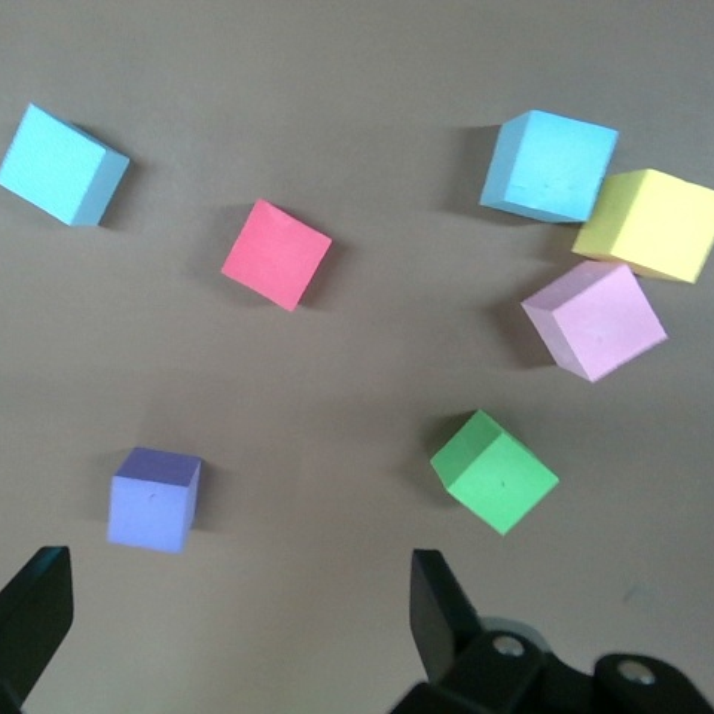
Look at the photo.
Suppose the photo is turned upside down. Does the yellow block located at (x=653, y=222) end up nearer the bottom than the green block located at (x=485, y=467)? yes
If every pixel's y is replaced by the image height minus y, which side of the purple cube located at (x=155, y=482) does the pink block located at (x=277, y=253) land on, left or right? right
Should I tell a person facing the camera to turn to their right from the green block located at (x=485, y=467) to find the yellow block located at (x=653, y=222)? no
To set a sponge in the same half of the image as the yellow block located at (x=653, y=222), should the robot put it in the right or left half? right
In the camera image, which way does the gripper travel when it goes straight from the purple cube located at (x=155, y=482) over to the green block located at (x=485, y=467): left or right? right
